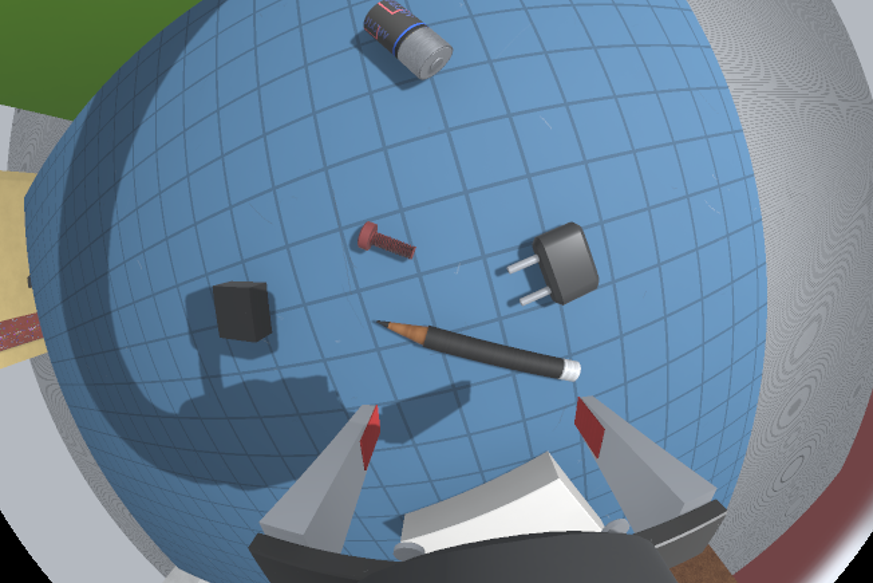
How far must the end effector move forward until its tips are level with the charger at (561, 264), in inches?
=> 2.1 inches.
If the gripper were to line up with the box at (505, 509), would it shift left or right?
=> Right.
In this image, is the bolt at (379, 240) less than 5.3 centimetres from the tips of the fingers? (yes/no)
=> No.
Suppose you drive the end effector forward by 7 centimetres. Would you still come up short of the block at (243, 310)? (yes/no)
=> No.
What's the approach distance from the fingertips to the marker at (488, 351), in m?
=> 0.059 metres.
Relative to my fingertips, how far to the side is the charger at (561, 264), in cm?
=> 4.6 centimetres to the right.
